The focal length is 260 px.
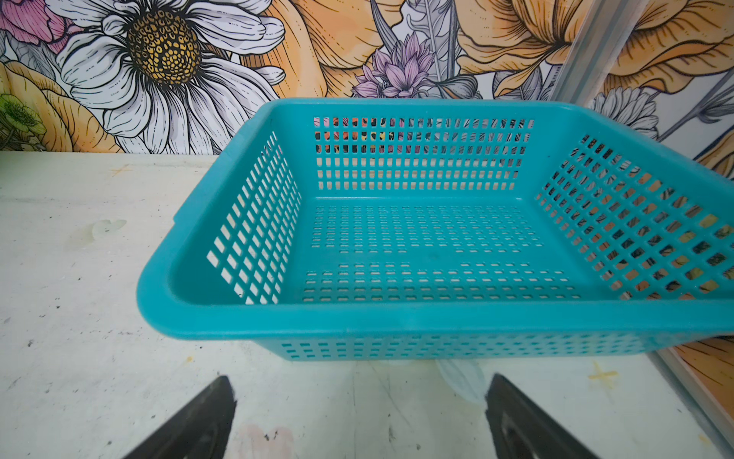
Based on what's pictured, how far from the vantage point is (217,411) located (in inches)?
3.21

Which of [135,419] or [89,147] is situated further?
[89,147]

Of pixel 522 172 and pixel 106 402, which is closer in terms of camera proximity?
pixel 106 402

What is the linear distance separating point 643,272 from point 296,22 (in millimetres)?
441

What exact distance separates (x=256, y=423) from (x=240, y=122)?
40.4 cm

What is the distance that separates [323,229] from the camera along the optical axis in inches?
11.34

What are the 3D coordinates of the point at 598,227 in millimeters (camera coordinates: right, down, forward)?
(225, -14, 242)

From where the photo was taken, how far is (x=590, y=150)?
0.850ft

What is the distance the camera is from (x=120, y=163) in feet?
1.281

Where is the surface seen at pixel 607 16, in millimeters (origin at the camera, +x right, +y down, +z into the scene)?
(295, -253, 307)

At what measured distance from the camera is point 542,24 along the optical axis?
12.98 inches

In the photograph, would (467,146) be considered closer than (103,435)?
No

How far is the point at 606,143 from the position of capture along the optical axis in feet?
0.802

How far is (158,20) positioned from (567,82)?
0.553 m

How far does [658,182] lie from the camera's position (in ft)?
0.669

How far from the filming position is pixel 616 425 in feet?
0.552

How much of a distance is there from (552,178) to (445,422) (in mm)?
277

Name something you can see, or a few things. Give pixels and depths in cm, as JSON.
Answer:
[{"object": "teal basket", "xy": [397, 322], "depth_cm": 9.7}]
